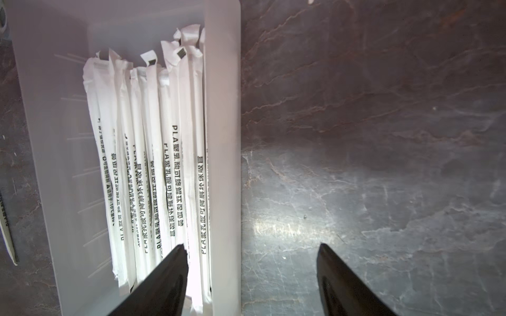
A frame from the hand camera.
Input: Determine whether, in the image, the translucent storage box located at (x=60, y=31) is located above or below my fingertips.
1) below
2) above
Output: 2
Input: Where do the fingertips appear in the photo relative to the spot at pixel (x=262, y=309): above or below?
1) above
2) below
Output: 1
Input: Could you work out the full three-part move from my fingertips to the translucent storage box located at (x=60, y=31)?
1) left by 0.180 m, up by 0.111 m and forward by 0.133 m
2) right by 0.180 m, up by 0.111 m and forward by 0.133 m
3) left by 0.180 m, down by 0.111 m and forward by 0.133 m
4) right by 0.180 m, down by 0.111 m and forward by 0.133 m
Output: 1
